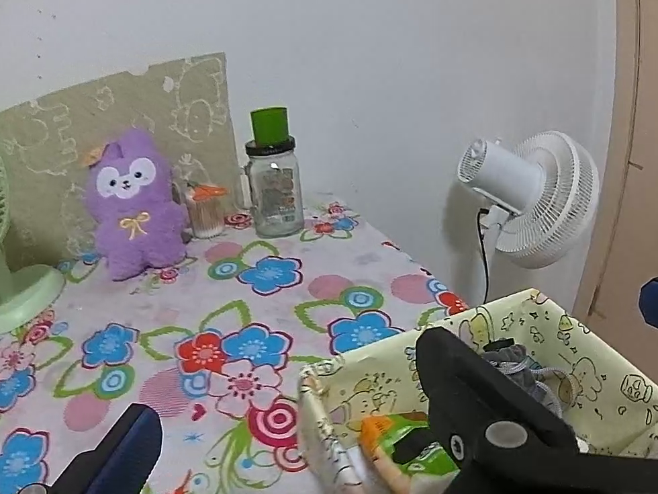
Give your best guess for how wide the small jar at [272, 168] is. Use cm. Roughly 7.3 cm.
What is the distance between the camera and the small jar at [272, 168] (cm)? Roughly 55.9 cm.
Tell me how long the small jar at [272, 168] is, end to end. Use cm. Roughly 13.6 cm.
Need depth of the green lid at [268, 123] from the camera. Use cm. Roughly 53.2 cm.
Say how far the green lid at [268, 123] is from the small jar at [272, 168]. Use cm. Roughly 6.4 cm.
